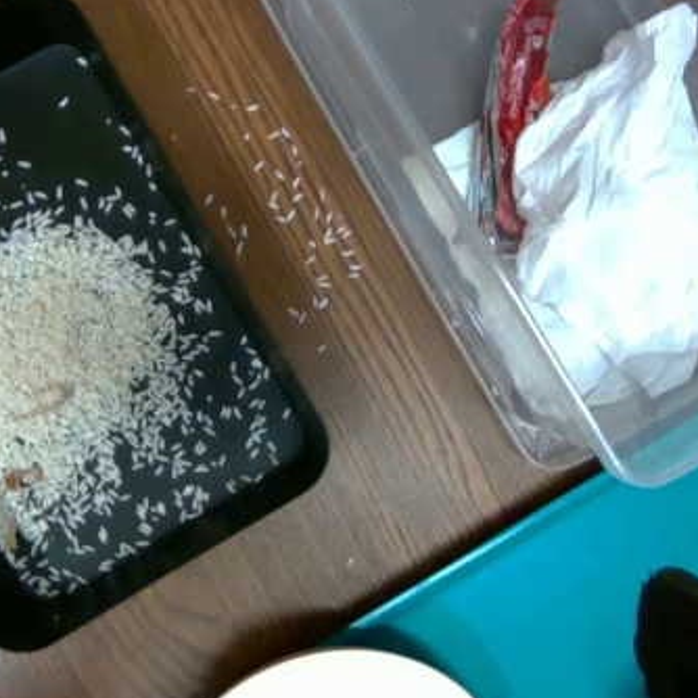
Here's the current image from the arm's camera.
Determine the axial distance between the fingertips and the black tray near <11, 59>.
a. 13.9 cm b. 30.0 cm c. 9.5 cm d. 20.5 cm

b

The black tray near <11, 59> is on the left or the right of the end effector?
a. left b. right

a

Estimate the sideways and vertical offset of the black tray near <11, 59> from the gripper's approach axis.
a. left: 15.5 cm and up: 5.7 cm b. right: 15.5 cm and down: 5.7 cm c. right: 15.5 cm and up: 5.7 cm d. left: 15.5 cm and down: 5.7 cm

a

